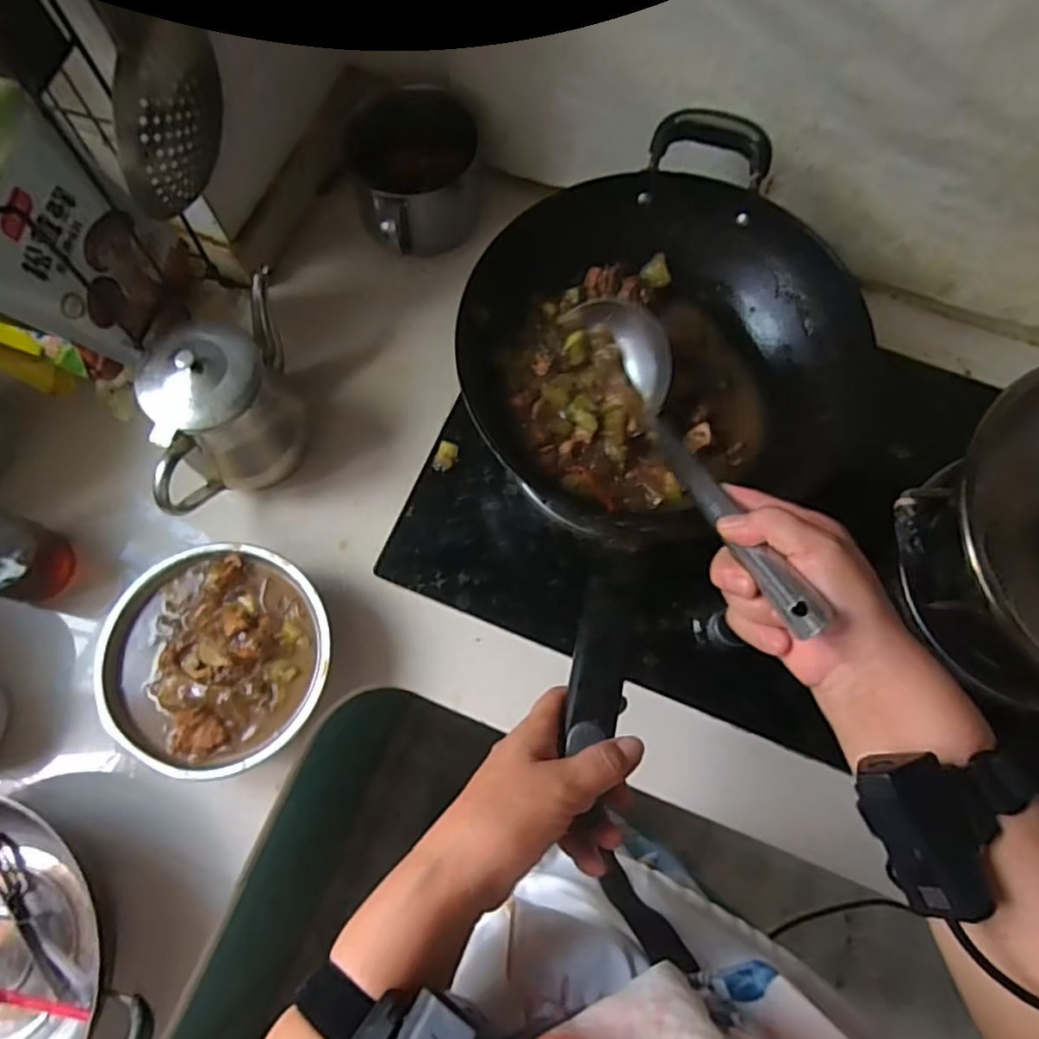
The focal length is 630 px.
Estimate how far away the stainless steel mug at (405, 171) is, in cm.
66.1
